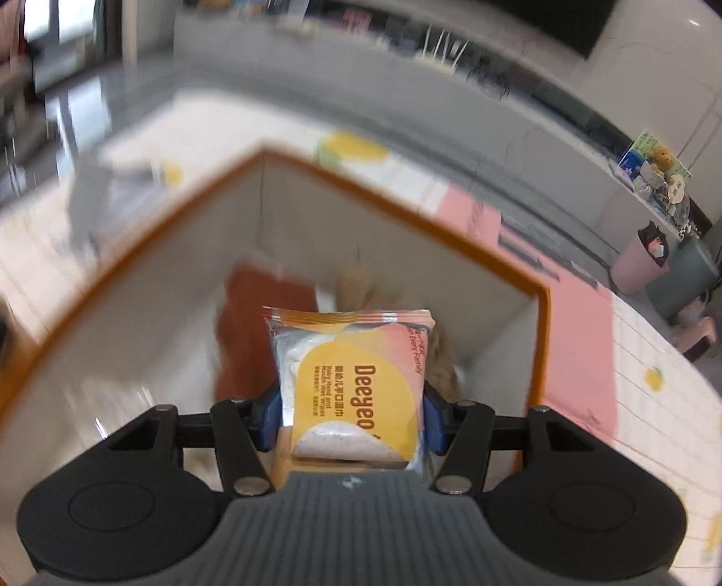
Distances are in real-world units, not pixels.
measured distance the spot at pixel (551, 279) to the spot at pixel (514, 201):
1065 millimetres
the spot at pixel (514, 201) z distance from camera:
1298 millimetres
the spot at pixel (368, 58) depth (from camera):
1289 millimetres
